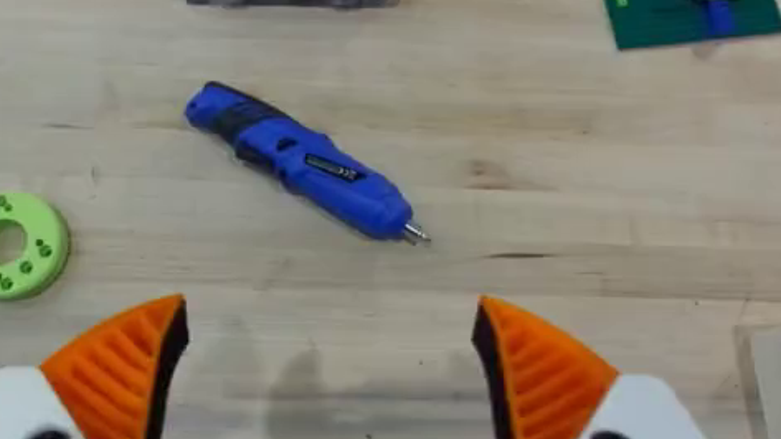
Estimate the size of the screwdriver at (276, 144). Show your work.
Real size ≈ 22.1 cm
Edge pixels: (194, 97), (421, 228)
Apparent size = √((421 − 194)² + (228 − 97)²) = 262 px
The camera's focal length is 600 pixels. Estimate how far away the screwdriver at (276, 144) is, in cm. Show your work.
Distance = focal length × real size ÷ apparent size = 600 × 22.1 ÷ 262 = 50.6 cm
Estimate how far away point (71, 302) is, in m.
0.497
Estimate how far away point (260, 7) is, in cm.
56.0
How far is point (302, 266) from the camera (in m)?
0.508
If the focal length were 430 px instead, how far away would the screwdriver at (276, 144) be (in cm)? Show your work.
Distance = focal length × real size ÷ apparent size = 430 × 22.1 ÷ 262 = 36.3 cm
